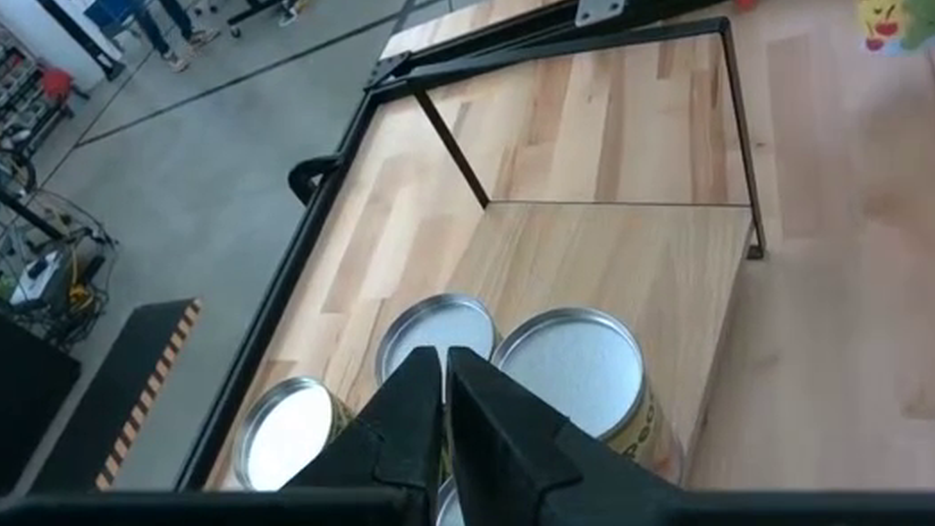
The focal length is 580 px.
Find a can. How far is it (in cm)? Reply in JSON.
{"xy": [299, 417], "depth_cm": 33.5}
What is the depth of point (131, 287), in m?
2.904
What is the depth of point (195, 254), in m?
2.767
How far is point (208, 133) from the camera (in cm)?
365.5
